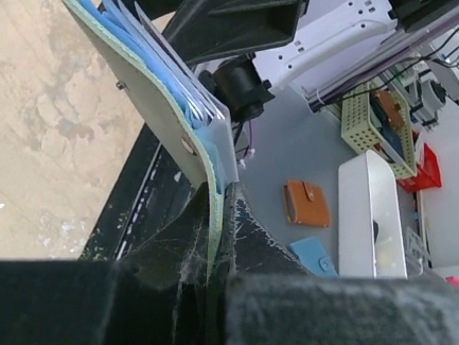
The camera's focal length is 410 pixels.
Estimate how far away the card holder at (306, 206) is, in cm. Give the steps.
Real size ≈ 8.1 cm
Edges: (306, 182), (306, 225)
Size in the image = 225 − 182 = 43 px
Depth = focal length × real size ÷ size in the image = 410 × 8.1 ÷ 43 = 77.2 cm
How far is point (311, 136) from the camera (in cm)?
89.6
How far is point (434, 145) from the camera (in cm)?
331.8
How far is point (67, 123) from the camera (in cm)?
51.2
